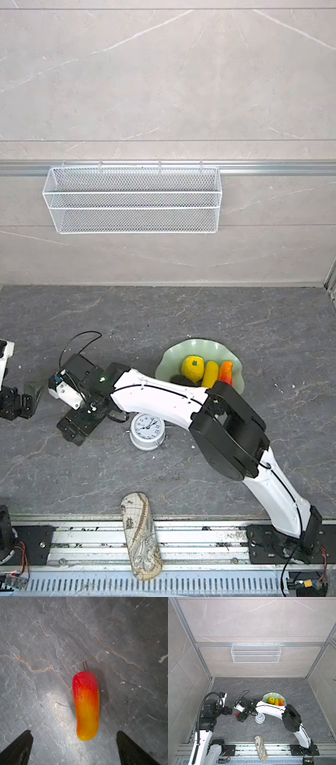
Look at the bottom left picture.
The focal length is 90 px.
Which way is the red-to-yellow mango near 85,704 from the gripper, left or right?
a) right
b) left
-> a) right
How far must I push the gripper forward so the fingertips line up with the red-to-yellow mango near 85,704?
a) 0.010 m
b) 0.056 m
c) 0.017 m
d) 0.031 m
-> d) 0.031 m
